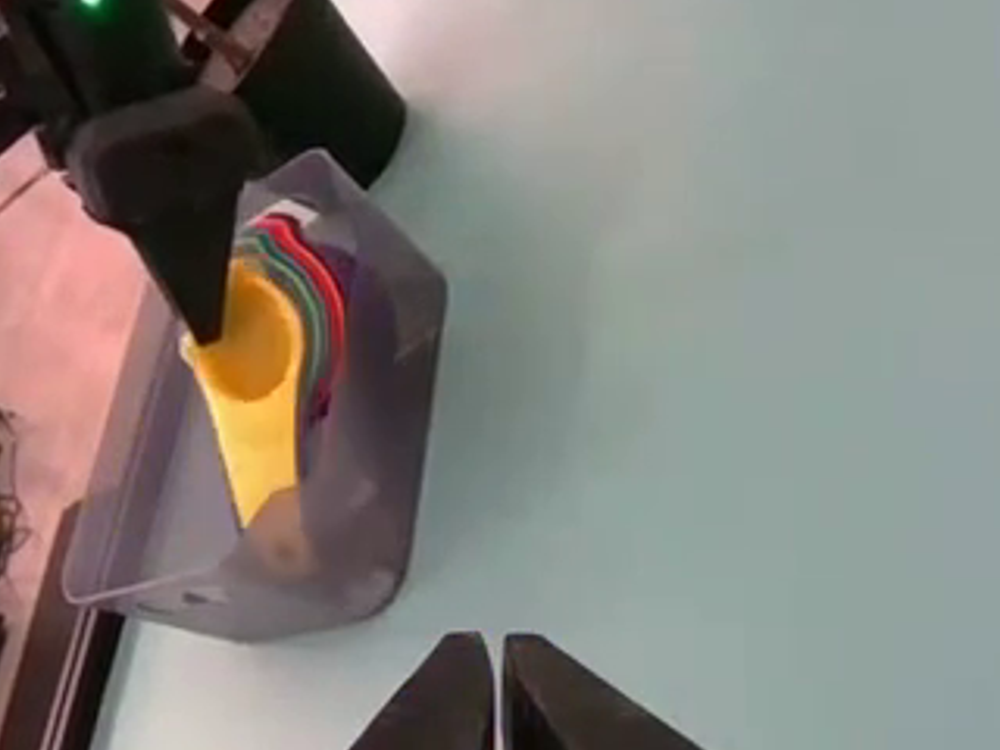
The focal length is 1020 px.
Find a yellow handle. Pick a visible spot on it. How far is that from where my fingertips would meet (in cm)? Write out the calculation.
Where the fingertips would meet: at (496, 676), depth ≈ 11.0 cm
Yellow handle: at (251, 360), depth ≈ 39.7 cm
Forward = object depth − fingertip depth = 39.7 − 11.0 = 28.7 cm
Right of the fingertips ≈ -6.9 cm
Down from the fingertips ≈ -7.3 cm
Distance = √(forward² + right² + down²) = √(28.7² + (-6.9)² + (-7.3)²) = 30.4 cm
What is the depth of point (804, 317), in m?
0.324
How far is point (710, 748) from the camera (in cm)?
28.9
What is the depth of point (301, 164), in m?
0.437
